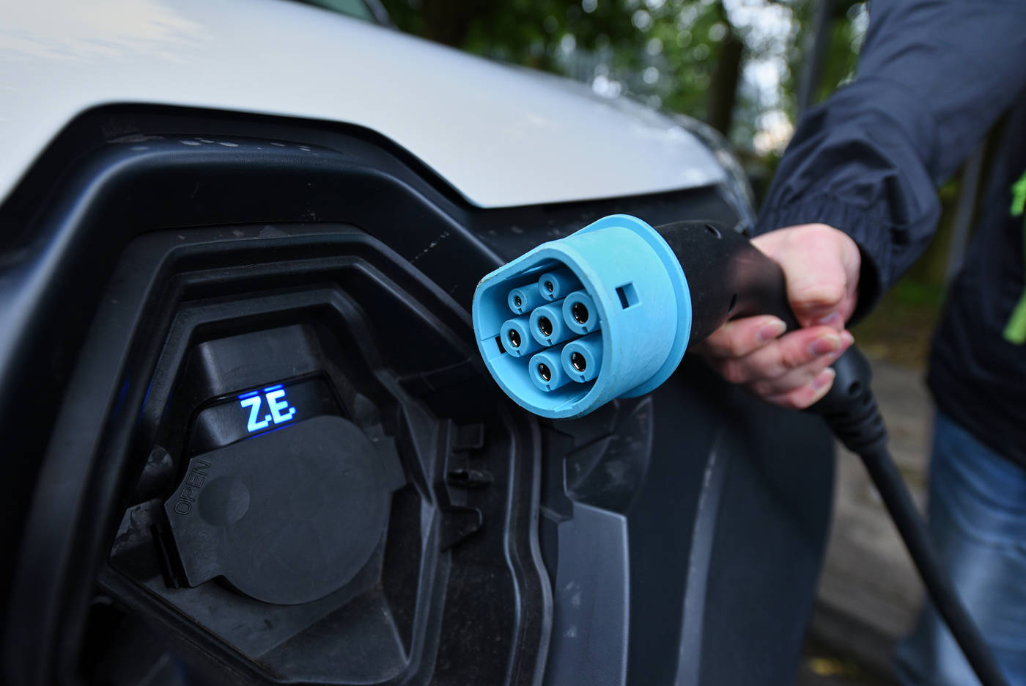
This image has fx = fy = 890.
[INFO] depth of the type 2 charging plug at (612, 310): 33.6 centimetres
[INFO] the black port cover distance from viewpoint: 38.3 centimetres
[INFO] larger camera distance point (154, 525) or point (419, 154): point (419, 154)
[INFO] point-to-point distance point (398, 453)–the black port cover at (285, 511): 7.3 centimetres
[INFO] point (398, 453) distance from lens: 44.0 centimetres
[INFO] point (352, 216) camera depth: 40.6 centimetres
[INFO] distance from point (419, 154) to the type 2 charging plug at (612, 310): 14.1 centimetres
